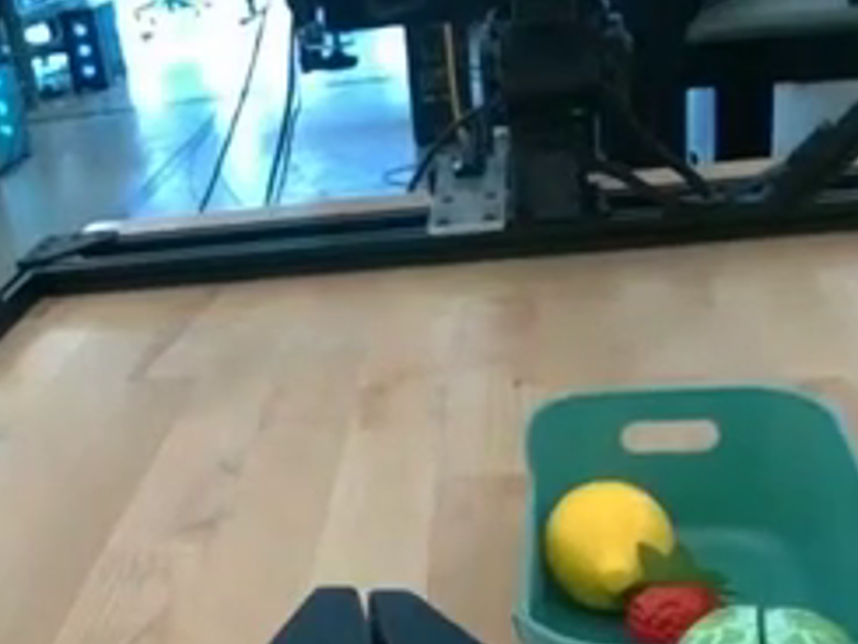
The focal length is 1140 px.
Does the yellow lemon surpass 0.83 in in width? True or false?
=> true
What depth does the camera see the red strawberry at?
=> ~14 in
